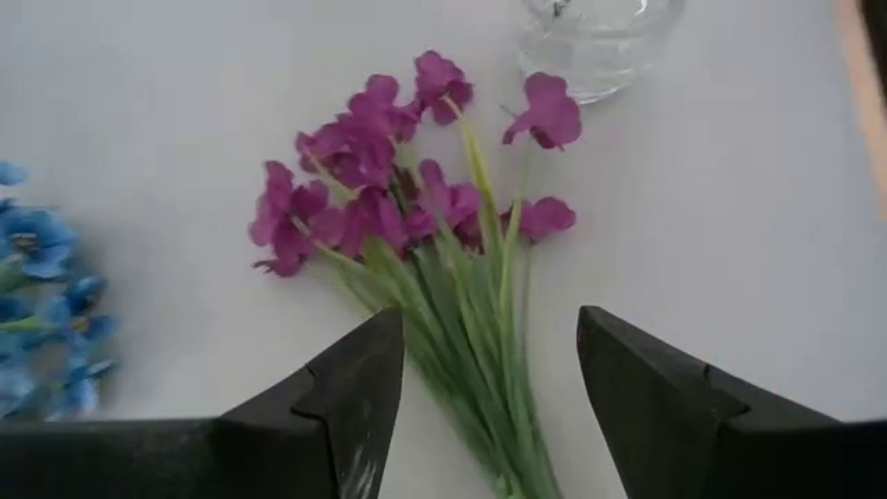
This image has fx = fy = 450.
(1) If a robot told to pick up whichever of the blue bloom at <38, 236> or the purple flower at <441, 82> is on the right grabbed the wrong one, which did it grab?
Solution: The blue bloom.
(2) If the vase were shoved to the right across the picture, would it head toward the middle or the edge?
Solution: The edge.
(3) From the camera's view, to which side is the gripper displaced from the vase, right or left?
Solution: Left.
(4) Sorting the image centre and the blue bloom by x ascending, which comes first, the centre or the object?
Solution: The object.
